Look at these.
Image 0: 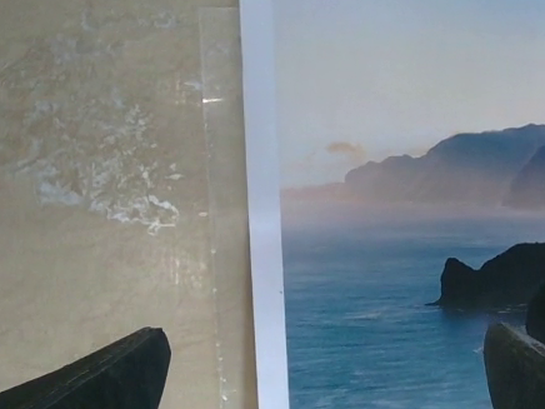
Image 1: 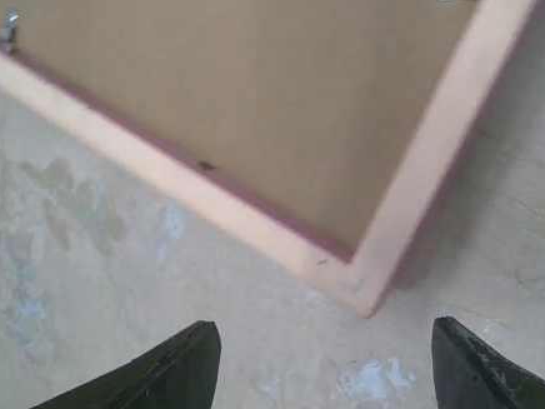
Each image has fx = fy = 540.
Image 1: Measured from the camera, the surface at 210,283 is 10.4 in away.
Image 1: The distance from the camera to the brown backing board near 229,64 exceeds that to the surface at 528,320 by 1.4 in.
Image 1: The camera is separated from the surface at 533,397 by 3.4 in.
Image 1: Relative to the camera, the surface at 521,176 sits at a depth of 7.6 in.
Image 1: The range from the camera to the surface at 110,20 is 10.1 in.
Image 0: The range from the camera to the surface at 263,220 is 11.6 in.
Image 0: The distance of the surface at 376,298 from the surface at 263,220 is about 3.0 in.
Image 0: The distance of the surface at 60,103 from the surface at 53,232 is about 2.6 in.
